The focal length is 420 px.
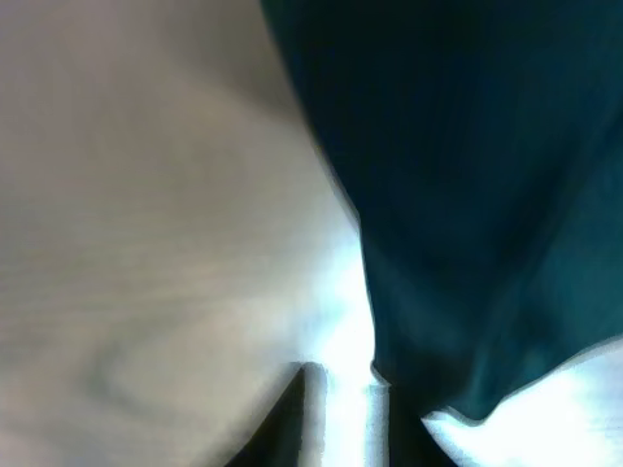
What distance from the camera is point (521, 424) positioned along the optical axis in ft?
0.607

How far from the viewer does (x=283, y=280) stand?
19.2cm

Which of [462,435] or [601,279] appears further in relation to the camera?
[462,435]

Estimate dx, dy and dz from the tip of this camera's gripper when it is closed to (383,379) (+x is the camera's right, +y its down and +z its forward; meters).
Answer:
(0.028, 0.034, 0.099)

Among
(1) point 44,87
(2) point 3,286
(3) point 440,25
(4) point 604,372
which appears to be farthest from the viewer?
(2) point 3,286

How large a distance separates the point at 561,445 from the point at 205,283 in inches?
7.08

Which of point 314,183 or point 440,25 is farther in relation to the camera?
point 314,183

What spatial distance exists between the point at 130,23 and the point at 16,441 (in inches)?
9.70

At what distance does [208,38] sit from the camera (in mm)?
170

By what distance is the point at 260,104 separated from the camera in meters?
0.173

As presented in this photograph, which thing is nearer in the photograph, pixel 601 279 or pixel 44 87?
pixel 601 279

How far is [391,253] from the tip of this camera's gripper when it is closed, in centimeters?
9.2

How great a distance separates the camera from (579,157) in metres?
0.152

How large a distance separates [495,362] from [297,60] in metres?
0.151

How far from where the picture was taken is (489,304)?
0.569ft

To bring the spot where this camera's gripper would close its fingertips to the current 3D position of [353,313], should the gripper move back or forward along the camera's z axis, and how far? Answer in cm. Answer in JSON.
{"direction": "forward", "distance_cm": 9.4}

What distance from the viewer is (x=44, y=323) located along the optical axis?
229 mm

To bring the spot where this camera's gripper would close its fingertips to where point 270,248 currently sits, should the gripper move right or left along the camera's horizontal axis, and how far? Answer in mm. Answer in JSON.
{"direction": "left", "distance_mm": 23}

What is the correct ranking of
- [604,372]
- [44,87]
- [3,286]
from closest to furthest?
[604,372], [44,87], [3,286]

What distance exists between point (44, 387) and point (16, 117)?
0.146m

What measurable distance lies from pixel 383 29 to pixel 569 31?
65 millimetres

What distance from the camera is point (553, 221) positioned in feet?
0.524

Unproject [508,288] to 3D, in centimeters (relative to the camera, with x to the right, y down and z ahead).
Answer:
(8.2, 2.3, 17.0)

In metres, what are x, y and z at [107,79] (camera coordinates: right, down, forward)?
(-0.087, -0.066, 0.184)

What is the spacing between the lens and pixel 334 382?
20.1cm

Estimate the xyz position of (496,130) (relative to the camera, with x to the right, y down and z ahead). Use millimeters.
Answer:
(71, -40, 157)

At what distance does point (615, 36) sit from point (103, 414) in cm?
29.4
